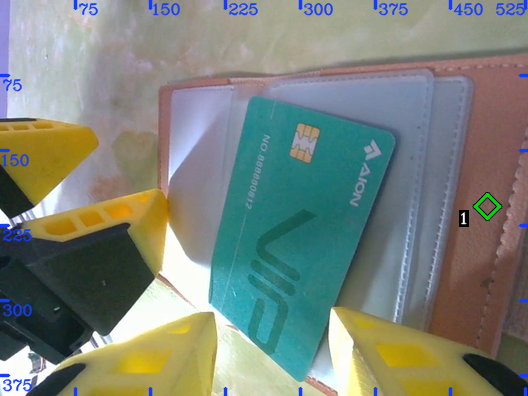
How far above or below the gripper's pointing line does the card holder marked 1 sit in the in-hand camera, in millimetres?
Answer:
37mm up
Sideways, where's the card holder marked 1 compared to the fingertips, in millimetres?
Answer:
53mm right
